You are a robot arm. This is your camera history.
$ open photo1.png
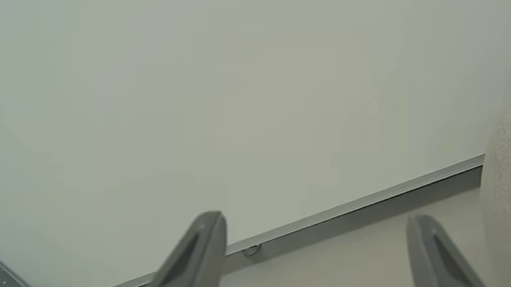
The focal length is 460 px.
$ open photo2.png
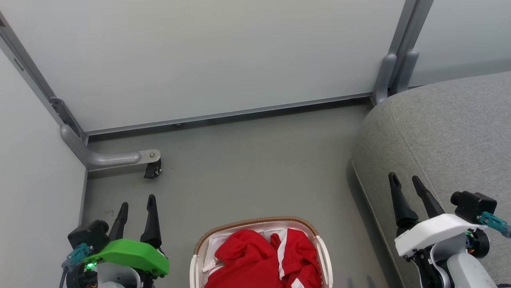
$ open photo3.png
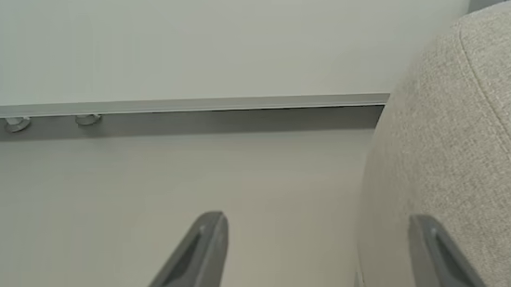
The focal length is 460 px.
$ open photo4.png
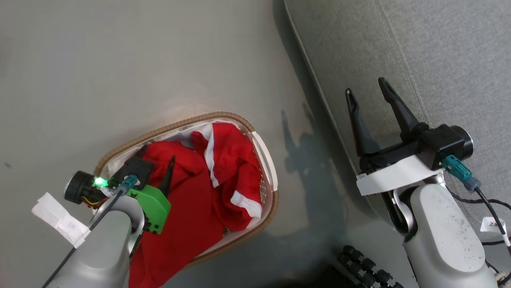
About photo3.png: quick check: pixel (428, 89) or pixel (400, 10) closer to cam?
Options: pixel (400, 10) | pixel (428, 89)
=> pixel (428, 89)
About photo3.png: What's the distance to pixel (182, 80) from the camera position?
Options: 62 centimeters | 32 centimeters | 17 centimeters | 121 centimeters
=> 62 centimeters
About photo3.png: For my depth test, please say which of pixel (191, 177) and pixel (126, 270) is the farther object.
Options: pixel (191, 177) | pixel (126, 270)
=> pixel (191, 177)
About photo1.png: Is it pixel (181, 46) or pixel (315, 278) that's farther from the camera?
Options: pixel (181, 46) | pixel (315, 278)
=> pixel (315, 278)
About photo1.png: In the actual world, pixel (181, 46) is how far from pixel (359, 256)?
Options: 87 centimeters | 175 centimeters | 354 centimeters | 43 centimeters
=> 43 centimeters
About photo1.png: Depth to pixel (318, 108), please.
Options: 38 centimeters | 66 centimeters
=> 66 centimeters
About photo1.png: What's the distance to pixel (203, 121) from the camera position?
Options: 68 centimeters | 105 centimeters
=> 68 centimeters
